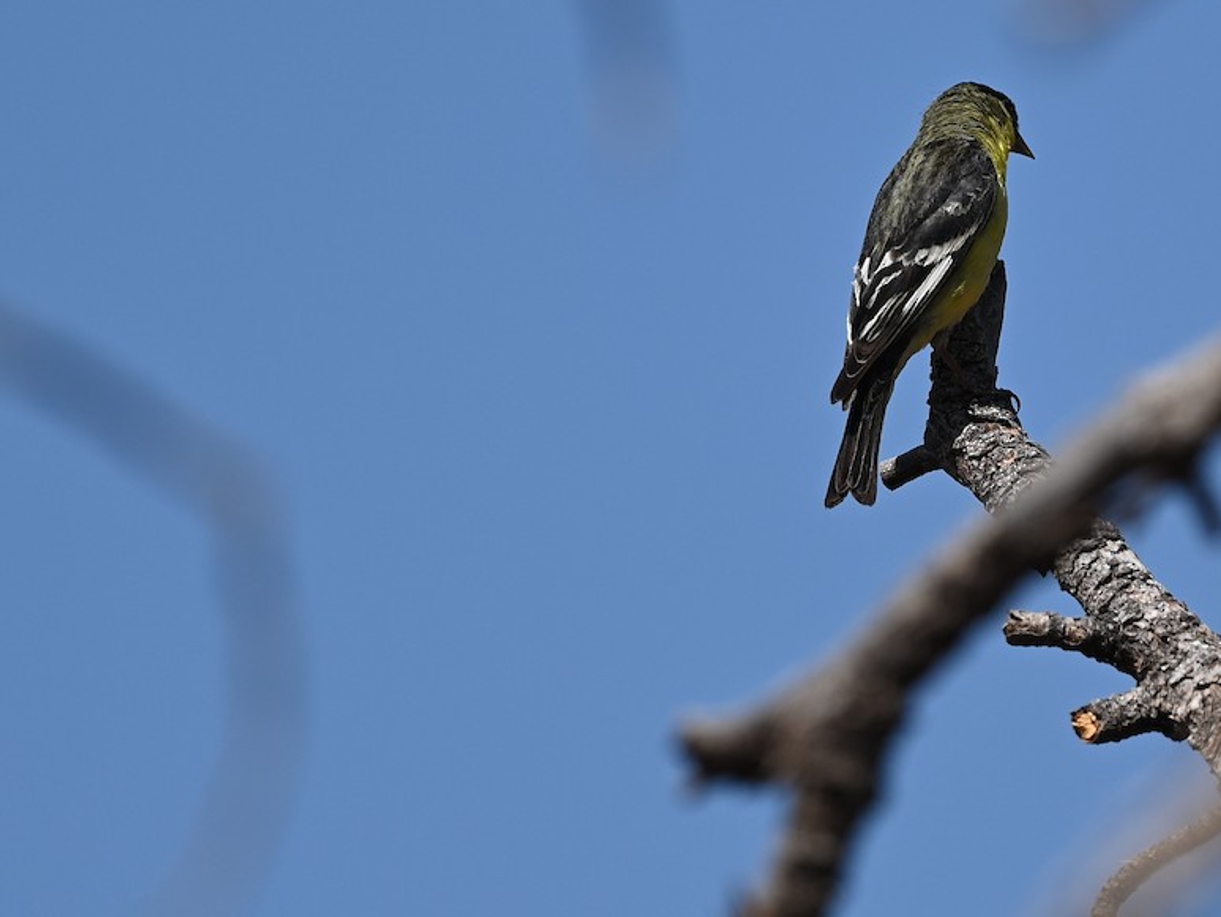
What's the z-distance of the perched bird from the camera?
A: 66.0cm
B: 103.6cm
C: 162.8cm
A: 66.0cm
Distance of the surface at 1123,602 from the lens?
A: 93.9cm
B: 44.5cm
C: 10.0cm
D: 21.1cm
B: 44.5cm
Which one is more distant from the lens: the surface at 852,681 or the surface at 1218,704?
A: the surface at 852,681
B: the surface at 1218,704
B: the surface at 1218,704
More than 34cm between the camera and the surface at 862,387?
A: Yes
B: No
A: Yes
